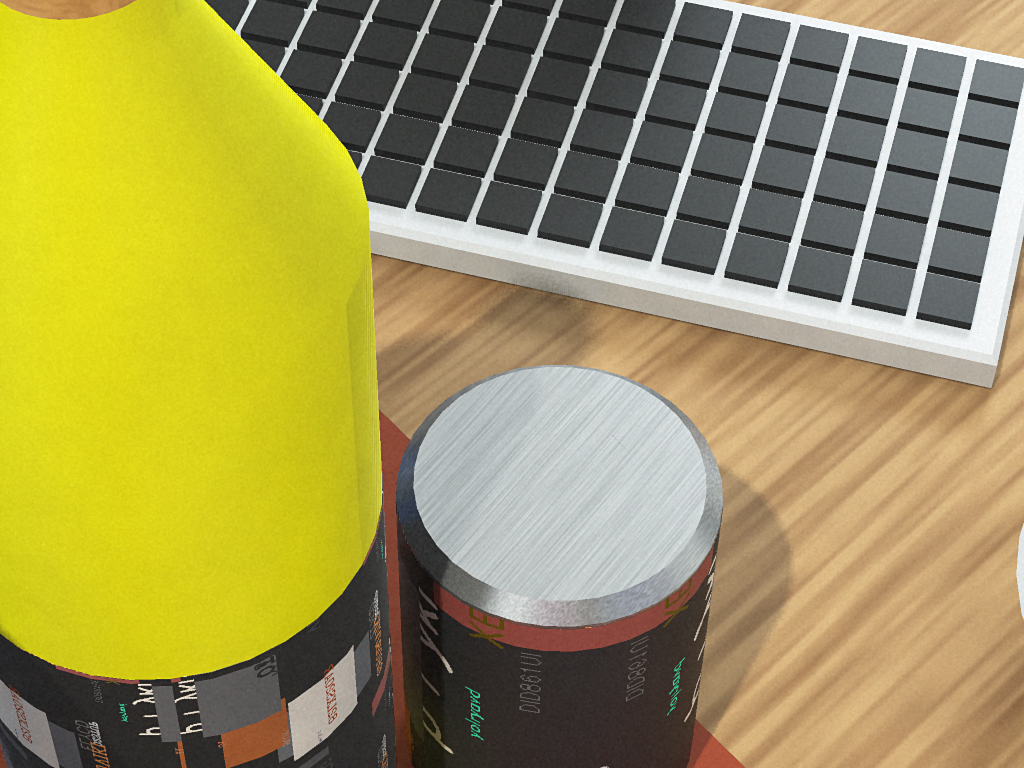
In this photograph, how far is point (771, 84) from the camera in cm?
76.6

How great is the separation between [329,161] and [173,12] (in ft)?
0.161

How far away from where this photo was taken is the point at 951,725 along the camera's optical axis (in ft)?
2.094

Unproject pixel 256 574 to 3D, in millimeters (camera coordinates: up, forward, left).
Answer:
(-35, 446, 47)

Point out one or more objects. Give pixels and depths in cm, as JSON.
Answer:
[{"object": "can", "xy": [555, 574], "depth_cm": 53.3}]

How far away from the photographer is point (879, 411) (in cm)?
70.5

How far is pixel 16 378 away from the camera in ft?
1.313

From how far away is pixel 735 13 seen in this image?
79.2 cm

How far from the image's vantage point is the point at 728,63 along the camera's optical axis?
77.2 cm

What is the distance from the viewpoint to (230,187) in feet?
1.301

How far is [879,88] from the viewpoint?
2.512ft

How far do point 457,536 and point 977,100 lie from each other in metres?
0.303

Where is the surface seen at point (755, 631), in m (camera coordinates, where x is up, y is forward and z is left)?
(-0.067, 0.656, -0.065)

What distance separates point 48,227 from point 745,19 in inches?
17.07

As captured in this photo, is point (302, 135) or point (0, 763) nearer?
point (302, 135)

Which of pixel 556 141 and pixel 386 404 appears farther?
pixel 556 141

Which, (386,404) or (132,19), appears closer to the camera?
(132,19)

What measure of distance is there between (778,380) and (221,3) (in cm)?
22.3
